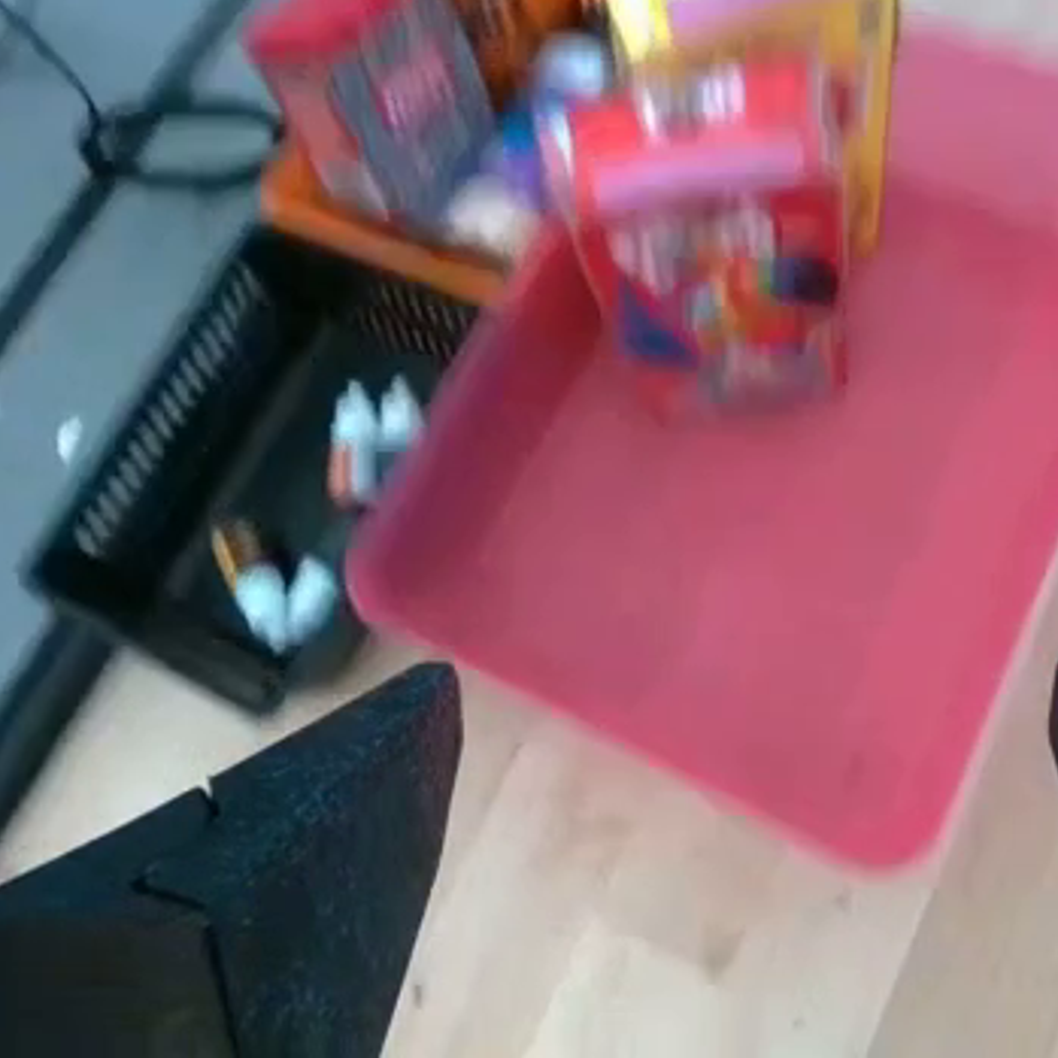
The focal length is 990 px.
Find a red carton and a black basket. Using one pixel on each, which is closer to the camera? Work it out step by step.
Red carton: at (692, 162), depth ≈ 24.5 cm
Black basket: at (307, 319), depth ≈ 38.8 cm
Comparison: 24.5 < 38.8
Closer: red carton
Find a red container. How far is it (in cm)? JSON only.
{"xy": [747, 586], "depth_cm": 34.1}
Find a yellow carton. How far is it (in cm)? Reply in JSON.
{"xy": [692, 22], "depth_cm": 26.2}
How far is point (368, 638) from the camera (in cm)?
35.7
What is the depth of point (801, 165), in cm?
23.7
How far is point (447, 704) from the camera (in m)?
0.10
